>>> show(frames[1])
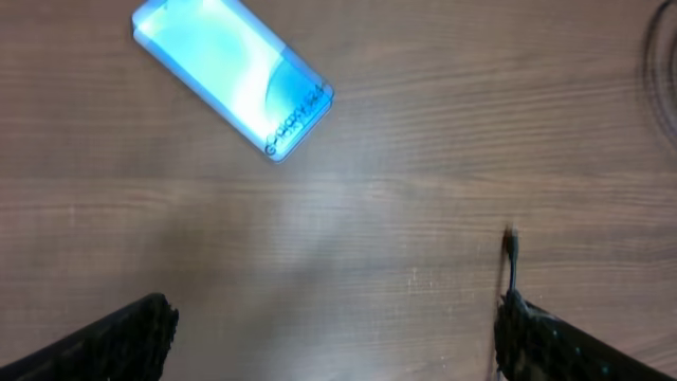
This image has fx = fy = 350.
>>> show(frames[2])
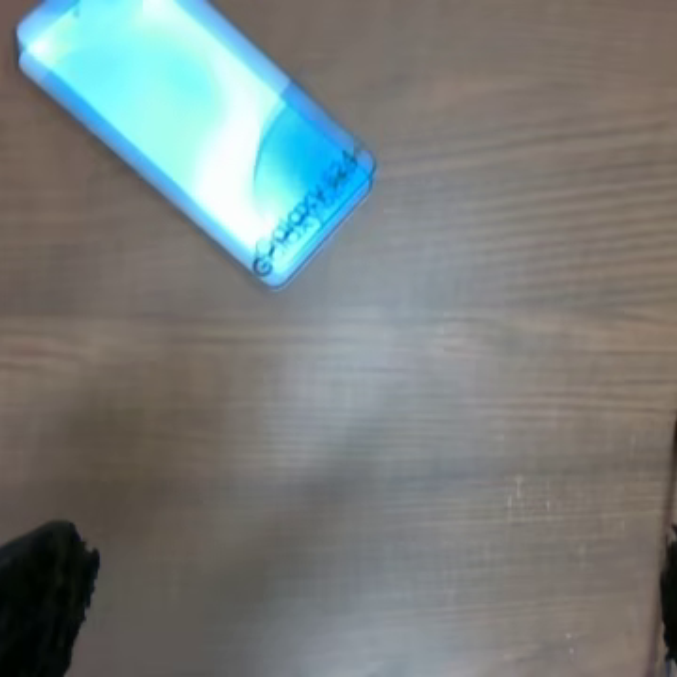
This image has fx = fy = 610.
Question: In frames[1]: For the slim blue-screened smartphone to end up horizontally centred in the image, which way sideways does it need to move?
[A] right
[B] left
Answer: A

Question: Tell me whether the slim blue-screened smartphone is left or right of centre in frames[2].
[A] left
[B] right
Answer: A

